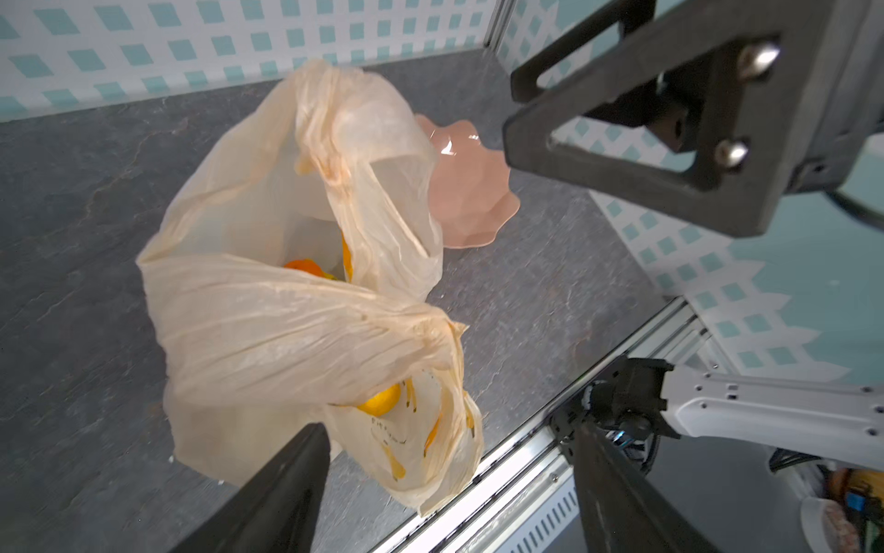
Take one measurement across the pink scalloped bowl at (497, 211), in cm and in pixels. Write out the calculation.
True size ~ 23.3 cm
Edge pixels: (461, 120), (481, 246)
Size in the image = sqrt((481 - 461)**2 + (246 - 120)**2) = 128 px
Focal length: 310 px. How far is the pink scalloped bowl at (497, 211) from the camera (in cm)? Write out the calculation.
Distance = focal length * true size / size in the image = 310 * 23.3 / 128 = 56.4 cm
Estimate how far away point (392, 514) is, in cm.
38.6
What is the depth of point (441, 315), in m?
0.137
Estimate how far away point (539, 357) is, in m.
0.515
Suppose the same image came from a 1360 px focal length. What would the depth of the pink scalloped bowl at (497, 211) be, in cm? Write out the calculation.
Distance = focal length * true size / size in the image = 1360 * 23.3 / 128 = 247.6 cm
